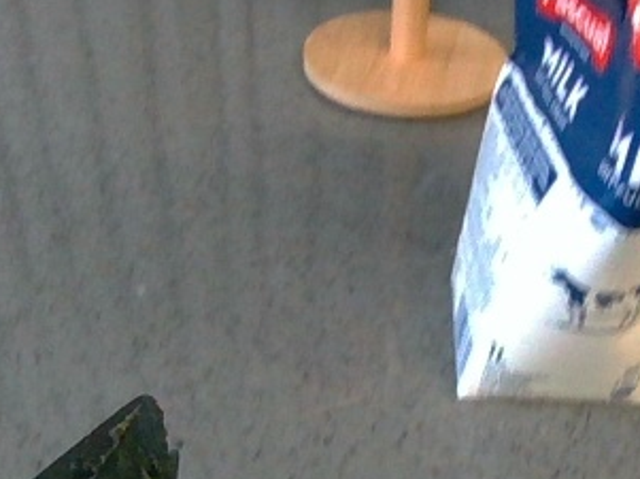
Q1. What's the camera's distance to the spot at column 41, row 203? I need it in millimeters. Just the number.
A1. 416

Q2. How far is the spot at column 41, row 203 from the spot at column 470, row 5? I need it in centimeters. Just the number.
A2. 34.9

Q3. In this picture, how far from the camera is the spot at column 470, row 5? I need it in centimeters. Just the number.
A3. 61.6

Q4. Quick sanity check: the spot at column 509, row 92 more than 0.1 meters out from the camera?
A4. Yes

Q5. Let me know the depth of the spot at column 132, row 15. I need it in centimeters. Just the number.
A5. 58.0

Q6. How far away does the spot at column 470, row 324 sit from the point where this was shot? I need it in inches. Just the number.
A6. 12.4

